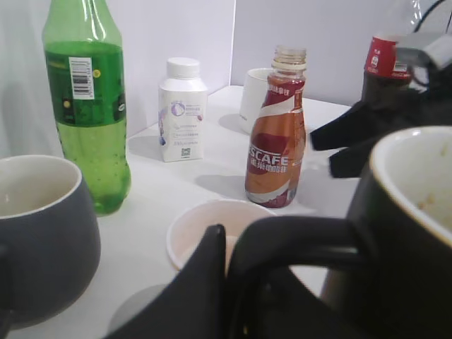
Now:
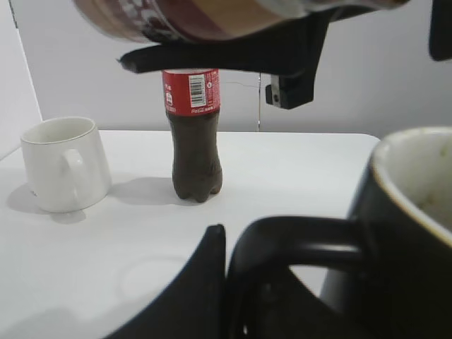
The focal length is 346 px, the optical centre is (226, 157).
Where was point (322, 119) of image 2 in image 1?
out of view
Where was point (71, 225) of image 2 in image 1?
hidden
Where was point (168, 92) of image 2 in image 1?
[375, 55]
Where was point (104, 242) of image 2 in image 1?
hidden
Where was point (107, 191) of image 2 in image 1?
hidden
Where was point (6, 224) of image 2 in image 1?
[222, 134]
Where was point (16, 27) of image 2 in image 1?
out of view
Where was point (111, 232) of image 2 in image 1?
hidden
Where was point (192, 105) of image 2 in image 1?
[393, 69]
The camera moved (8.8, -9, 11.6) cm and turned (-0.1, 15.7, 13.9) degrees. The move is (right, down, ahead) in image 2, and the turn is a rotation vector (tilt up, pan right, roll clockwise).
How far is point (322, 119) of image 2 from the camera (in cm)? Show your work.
Match in image 1: out of view, so can't triangulate
Depth by eye ≈ 62.3 cm
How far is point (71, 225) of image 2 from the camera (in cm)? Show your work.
Match in image 1: hidden, so can't triangulate
Depth by eye ≈ 38.1 cm
